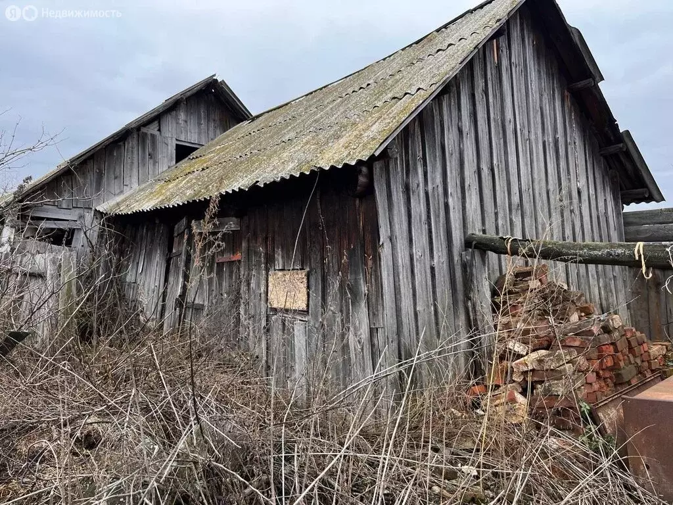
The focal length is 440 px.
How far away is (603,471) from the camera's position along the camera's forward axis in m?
2.70

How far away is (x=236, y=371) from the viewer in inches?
170

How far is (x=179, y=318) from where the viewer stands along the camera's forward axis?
6.93 m

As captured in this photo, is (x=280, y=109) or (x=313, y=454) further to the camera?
(x=280, y=109)

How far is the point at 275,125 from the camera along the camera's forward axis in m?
8.06

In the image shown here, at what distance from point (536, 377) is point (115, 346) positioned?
449cm

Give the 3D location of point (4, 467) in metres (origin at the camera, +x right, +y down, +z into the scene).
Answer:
(-2.03, 1.32, 2.71)

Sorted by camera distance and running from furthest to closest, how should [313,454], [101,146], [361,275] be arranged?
1. [101,146]
2. [361,275]
3. [313,454]

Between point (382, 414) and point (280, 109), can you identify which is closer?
point (382, 414)

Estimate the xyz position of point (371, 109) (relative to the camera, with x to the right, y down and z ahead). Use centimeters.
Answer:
(40, -166, 515)

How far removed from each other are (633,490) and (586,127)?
6.28 metres

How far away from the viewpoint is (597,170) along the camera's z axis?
24.6 feet

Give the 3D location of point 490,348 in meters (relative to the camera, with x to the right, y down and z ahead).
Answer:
(1.64, 1.02, 4.71)

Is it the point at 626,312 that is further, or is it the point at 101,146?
the point at 101,146

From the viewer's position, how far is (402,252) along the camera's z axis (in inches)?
172

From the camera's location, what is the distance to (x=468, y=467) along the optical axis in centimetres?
243

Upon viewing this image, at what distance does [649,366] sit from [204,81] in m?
10.1

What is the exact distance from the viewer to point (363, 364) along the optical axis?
4.27m

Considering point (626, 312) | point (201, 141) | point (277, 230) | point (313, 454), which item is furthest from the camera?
point (201, 141)

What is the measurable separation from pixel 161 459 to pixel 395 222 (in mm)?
2919

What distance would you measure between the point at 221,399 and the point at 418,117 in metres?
3.39

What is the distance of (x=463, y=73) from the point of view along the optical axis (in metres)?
5.33

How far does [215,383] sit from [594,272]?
5907mm
